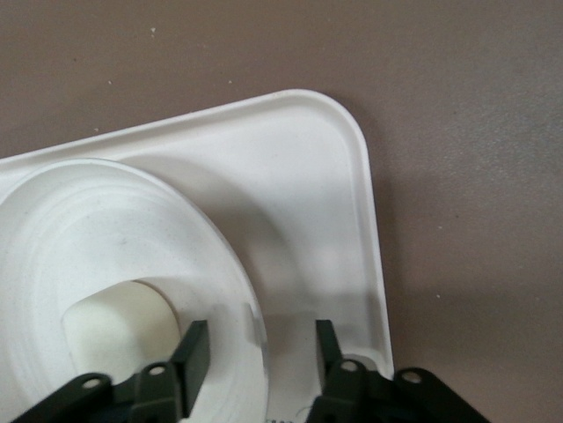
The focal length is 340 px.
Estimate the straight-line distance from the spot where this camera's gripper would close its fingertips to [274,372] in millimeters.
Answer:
29

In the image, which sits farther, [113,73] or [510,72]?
[113,73]

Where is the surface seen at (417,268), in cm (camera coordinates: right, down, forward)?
(6.2, 2.6, 15.6)

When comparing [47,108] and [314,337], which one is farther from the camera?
[47,108]

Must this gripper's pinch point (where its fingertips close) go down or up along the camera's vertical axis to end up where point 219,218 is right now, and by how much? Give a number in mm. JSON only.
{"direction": "up", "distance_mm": 57}

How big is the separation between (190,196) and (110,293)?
0.066m

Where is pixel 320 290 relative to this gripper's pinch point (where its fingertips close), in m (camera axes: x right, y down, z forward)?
(0.029, -0.022, 0.004)

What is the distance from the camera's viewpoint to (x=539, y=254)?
0.464 ft

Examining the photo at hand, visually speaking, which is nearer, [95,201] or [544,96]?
[544,96]

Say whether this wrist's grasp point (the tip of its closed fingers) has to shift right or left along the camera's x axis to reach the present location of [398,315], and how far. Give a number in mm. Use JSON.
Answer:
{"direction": "right", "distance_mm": 65}

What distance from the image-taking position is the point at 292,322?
0.174 meters

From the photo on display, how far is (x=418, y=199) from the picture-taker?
15.4 cm

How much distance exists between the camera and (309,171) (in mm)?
165

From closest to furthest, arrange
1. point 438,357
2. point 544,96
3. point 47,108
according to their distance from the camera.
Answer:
point 544,96 < point 438,357 < point 47,108

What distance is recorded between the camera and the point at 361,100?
15.8cm

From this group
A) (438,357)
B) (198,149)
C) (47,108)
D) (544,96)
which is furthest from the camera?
(47,108)

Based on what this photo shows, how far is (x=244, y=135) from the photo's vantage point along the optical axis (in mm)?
173

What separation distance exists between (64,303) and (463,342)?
234 mm

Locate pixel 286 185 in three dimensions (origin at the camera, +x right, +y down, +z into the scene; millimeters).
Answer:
(1, -14, 169)

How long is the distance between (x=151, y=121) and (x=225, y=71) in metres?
0.052

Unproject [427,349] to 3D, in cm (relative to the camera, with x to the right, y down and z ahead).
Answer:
(6.7, 6.4, 15.8)

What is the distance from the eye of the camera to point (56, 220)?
207mm

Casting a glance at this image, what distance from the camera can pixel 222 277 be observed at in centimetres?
18.3

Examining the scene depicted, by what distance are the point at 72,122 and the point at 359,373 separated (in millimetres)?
214

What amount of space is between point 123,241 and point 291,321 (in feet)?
0.361

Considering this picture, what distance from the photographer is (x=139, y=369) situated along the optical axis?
16.3cm

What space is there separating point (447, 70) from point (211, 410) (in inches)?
8.32
